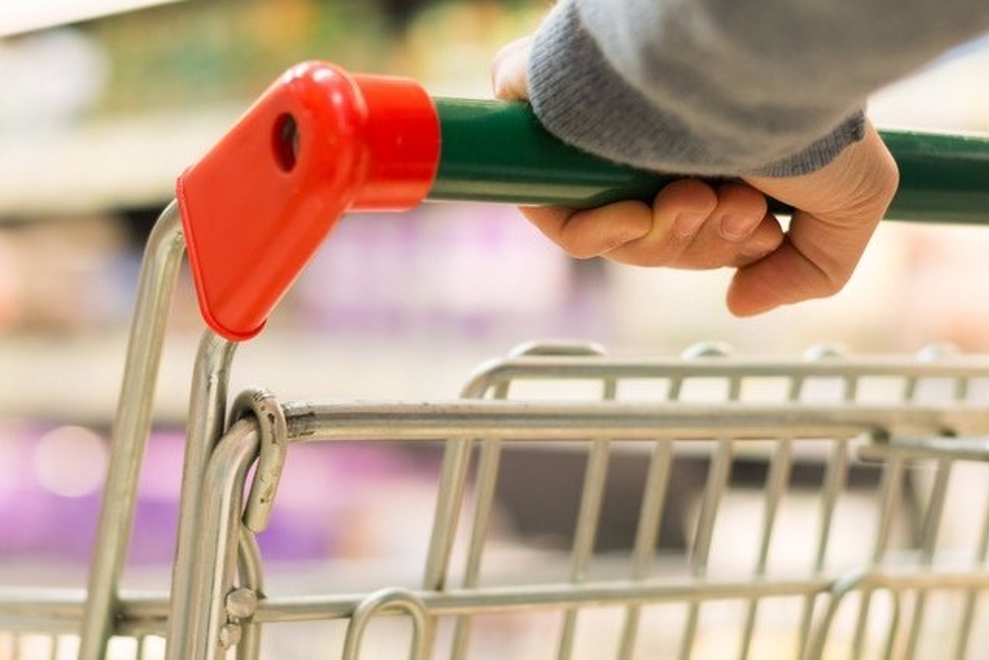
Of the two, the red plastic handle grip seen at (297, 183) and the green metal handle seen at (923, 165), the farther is the green metal handle.
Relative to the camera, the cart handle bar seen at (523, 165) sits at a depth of 0.957 meters.
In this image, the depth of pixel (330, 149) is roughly 0.907 meters.
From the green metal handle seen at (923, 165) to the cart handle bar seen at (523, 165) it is 0.211 meters.
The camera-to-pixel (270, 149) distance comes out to 0.935 meters.
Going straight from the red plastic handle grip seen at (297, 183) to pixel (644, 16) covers 0.137 meters.
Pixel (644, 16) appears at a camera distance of 0.873 meters.
